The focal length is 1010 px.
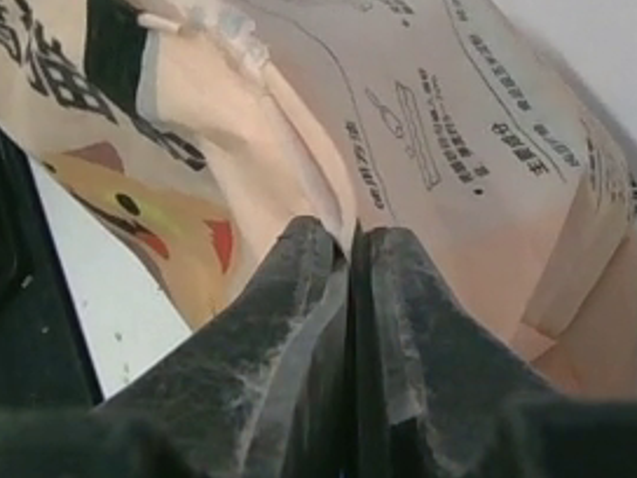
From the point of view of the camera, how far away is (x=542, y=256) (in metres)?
0.202

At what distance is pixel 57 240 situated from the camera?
1.605ft

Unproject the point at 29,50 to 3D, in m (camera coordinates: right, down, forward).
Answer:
(-0.055, -0.036, 0.194)

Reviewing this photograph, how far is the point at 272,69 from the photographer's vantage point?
162 mm

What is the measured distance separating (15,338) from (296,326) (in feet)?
1.378

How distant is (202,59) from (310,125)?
0.025m

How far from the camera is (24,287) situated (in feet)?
1.632

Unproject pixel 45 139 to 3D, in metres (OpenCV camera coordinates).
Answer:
(-0.055, -0.021, 0.207)

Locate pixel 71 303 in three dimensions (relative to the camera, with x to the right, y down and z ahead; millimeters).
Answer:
(-113, 28, 477)

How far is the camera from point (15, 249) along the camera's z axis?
1.639 ft

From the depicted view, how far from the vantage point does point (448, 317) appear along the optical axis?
0.105m

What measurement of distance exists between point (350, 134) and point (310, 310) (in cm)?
5.9

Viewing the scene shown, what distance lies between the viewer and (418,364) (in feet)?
0.305

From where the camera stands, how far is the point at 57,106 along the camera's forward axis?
7.82 inches

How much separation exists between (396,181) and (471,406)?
8.7 centimetres

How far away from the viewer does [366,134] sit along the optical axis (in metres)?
0.168
